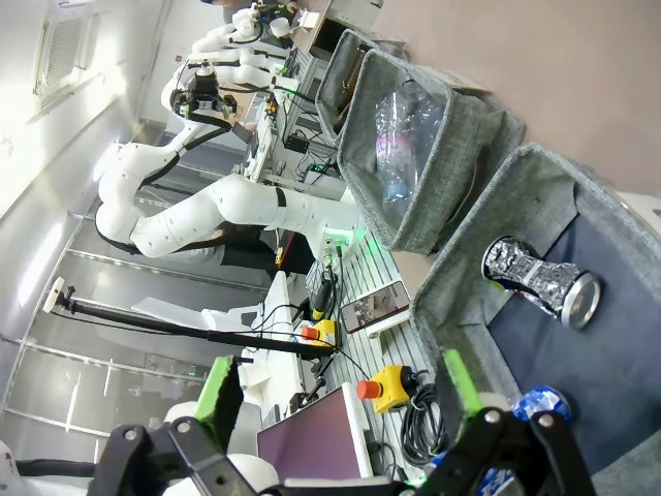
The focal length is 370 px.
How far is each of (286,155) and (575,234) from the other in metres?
2.673

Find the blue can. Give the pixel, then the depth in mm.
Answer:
(537,400), 264 mm

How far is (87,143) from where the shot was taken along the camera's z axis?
315.4cm

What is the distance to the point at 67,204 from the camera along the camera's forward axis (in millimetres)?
3088

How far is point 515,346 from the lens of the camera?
13.31 inches

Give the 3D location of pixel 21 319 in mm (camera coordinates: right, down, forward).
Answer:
(-2668, 546, 2382)

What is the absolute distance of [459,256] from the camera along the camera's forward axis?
0.356 m

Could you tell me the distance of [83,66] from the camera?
2.333 meters

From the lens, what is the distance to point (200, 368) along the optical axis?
3181 millimetres

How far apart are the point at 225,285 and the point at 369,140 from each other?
12.149 feet

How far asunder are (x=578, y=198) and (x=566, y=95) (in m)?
0.127

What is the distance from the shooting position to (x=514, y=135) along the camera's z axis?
0.384m

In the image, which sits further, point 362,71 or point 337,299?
point 337,299

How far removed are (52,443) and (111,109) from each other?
3.479 metres

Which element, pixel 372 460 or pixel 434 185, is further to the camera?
pixel 372 460

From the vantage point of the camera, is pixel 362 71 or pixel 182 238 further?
pixel 182 238

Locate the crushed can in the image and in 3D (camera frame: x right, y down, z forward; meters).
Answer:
(542,282), at (0.179, 0.022, 0.279)

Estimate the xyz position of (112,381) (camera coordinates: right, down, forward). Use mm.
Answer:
(-1859, 1066, 2668)

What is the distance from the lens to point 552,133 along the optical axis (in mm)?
338
